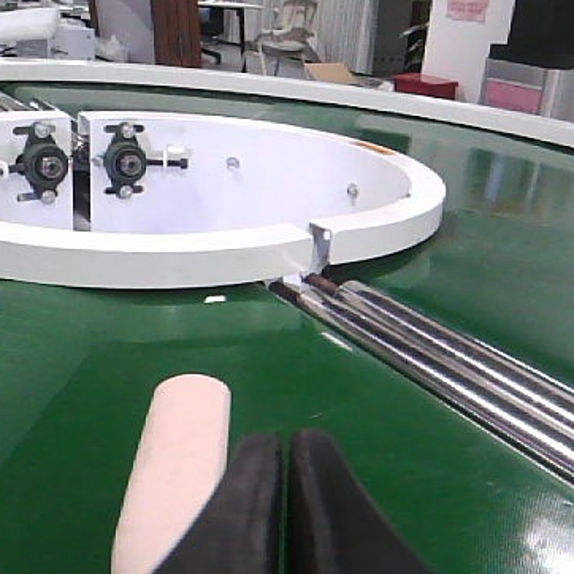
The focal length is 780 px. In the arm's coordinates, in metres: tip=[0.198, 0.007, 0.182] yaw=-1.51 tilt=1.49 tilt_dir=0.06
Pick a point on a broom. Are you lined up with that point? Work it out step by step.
Broom: pixel (173, 465)
Where the gripper would land, going straight down: below the picture
Offset right in the picture ≈ -0.032 m
Offset up in the picture ≈ 0.164 m
Picture right, in the arm's axes = (cos(yaw), sin(yaw)) = (cos(-1.51), sin(-1.51)) = (0.061, -0.998)
Picture up, in the arm's axes = (-sin(yaw), cos(yaw)) = (0.998, 0.061)
Move = offset right * picture right + offset up * picture up = -0.032 * (0.061, -0.998) + 0.164 * (0.998, 0.061) = (0.162, 0.042) m
Goal = tip + move = (0.198, 0.007) + (0.162, 0.042) = (0.360, 0.049) m
Distance to move = sqrt(0.162^2 + 0.042^2) = 0.167 m
Lined up (within 0.02 m)? 0.167 >= 0.02, so no
